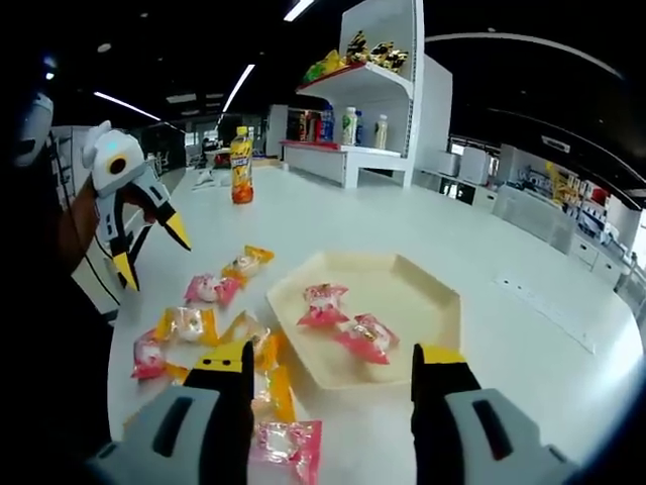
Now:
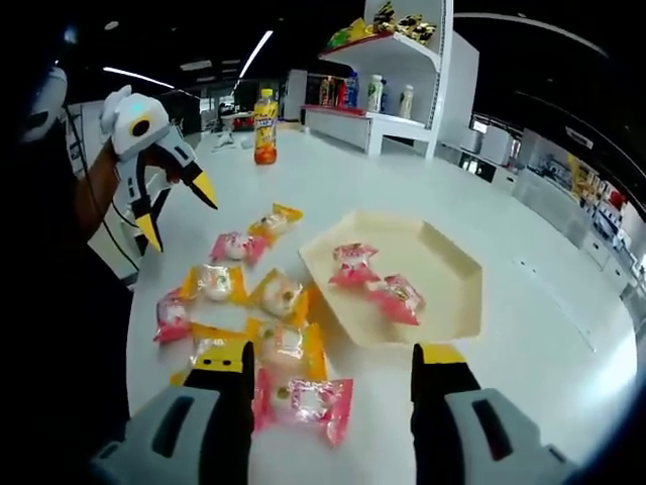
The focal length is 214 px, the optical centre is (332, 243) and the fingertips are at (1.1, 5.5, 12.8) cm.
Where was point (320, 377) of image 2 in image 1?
[288, 418]
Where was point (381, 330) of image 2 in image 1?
[348, 372]
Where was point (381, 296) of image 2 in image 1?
[347, 338]
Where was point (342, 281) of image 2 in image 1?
[311, 322]
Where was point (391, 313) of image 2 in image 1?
[359, 354]
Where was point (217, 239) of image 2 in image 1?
[191, 281]
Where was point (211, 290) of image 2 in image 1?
[184, 331]
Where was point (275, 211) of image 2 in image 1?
[246, 253]
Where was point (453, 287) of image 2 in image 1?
[430, 317]
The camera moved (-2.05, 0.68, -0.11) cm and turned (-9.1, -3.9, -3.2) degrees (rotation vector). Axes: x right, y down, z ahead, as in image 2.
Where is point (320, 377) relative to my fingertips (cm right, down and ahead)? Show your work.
Match in image 1: (288, 418)
Lens distortion: too large to triangulate
Depth by eye ≈ 12.9 cm
Right of the camera ≈ -0.8 cm
Down from the camera ≈ 9.4 cm
Offset = (right, down, depth) − fingertips = (-0.8, 9.4, 12.9) − (1.1, 5.5, 12.8) = (-1.9, 3.9, 0.1) cm
Between the fingers? no
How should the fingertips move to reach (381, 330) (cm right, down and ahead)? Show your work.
Match in image 1: (348, 372)
Lens distortion: too large to triangulate
Depth by eye ≈ 17.8 cm
Right of the camera ≈ 4.4 cm
Down from the camera ≈ 7.9 cm
Offset = (right, down, depth) − fingertips = (4.4, 7.9, 17.8) − (1.1, 5.5, 12.8) = (3.3, 2.4, 5.0) cm
Between the fingers? no
